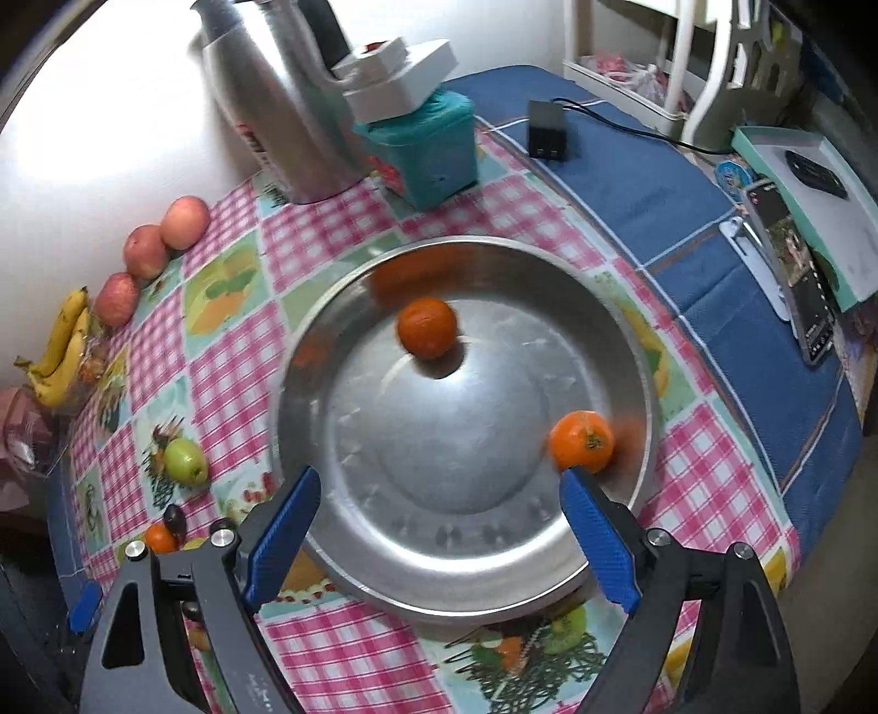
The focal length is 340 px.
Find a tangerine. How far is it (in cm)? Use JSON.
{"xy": [428, 321], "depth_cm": 19.9}
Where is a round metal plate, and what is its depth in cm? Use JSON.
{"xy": [440, 519], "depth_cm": 19.5}
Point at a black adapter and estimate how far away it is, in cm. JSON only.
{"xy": [547, 124], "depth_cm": 23.4}
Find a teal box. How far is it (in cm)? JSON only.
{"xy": [422, 152], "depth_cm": 20.7}
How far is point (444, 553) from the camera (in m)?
0.187
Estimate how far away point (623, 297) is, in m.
0.215
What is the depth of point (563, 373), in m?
0.207
